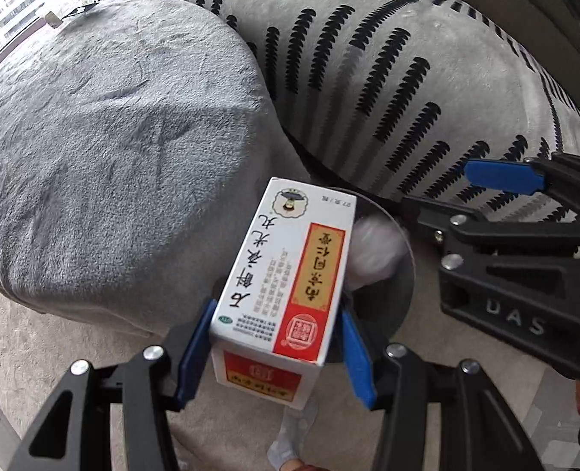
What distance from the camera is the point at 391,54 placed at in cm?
28.7

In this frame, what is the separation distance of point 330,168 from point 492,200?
1.188 feet

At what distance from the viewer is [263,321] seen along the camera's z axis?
9.8 cm

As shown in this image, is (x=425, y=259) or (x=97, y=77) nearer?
(x=97, y=77)

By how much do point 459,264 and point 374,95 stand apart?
37.5 centimetres

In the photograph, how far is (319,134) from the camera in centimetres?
51.1

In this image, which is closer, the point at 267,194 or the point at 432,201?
the point at 432,201

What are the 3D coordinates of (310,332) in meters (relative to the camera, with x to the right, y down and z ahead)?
(0.008, 0.037, 0.096)

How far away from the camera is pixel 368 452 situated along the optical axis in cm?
44.8

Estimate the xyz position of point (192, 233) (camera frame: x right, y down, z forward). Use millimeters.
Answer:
(-68, -1, 177)

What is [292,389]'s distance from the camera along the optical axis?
0.099 meters

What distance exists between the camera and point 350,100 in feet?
1.277

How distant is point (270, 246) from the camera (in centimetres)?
11.7

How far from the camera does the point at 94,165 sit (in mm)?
179

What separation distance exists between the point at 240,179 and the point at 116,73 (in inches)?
9.01

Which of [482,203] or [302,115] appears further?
[302,115]

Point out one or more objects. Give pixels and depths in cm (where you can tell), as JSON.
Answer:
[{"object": "grey fleece-covered round seat", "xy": [102, 150], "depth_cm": 18.5}, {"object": "wad", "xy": [377, 253]}]

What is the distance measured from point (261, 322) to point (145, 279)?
0.381 feet
